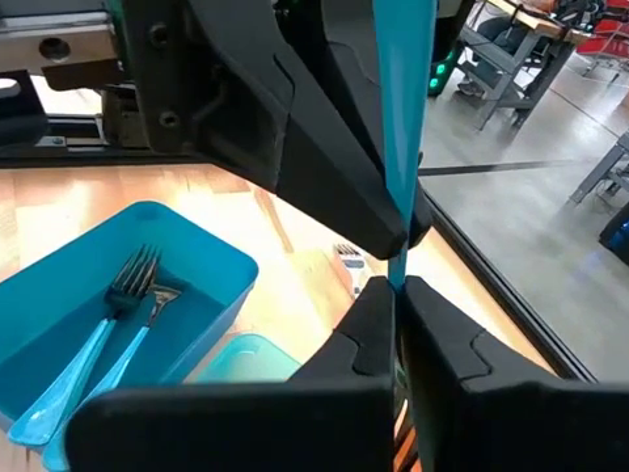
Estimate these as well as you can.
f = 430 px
**Question:** Estimate how far from the lens the blue rectangular tray at (13,348) is. (Unit: feet)
**Answer:** 1.1

**Question:** Find the distance between the spot at (253,36) and the camera. (Unit: feet)
**Answer:** 0.3

**Question:** distance from camera to the spot at (478,169)? (Unit: feet)
**Answer:** 9.7

**Question:** Camera-to-spot at (38,214) range? (Unit: feet)
**Answer:** 1.4

**Question:** Between the spot at (552,53) and the spot at (556,244), how far is it? (Unit: feet)
**Answer:** 7.0

**Question:** what is distance of the spot at (76,41) to the camera
(Unit: feet)
**Answer:** 0.4

